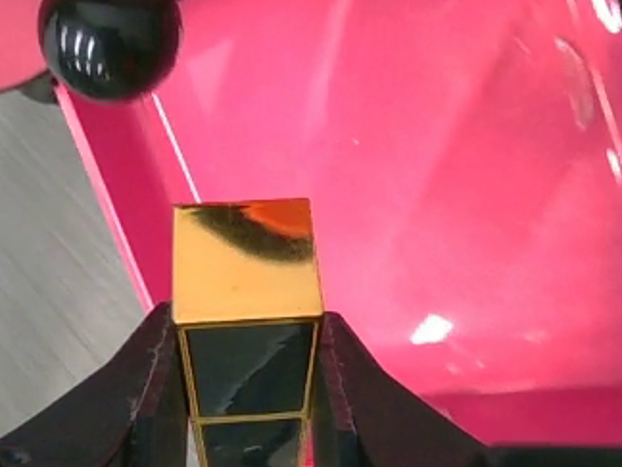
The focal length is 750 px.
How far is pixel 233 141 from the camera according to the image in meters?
0.252

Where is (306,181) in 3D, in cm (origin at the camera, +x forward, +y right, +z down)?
(24.7, -0.2, -1.7)

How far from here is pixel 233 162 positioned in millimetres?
255

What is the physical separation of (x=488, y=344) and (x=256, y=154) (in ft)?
0.317

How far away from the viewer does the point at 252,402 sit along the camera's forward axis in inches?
5.43

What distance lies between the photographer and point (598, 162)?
200 mm

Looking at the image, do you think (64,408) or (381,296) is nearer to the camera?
(64,408)

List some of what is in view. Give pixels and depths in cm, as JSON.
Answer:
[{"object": "black-and-gold case", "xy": [246, 314], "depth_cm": 12.3}, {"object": "drawer knob", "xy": [110, 35], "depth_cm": 15.0}]

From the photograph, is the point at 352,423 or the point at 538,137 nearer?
the point at 352,423

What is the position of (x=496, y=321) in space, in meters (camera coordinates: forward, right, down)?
(0.235, 0.057, 0.027)

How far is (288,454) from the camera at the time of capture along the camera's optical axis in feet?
0.502

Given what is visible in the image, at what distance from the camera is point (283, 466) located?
157 millimetres

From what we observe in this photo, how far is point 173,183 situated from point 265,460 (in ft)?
0.452

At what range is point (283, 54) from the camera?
0.751 feet

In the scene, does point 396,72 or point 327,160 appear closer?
point 396,72

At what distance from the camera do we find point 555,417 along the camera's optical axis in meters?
0.221

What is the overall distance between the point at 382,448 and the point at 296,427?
6.9 cm

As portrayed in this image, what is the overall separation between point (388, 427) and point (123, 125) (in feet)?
0.649
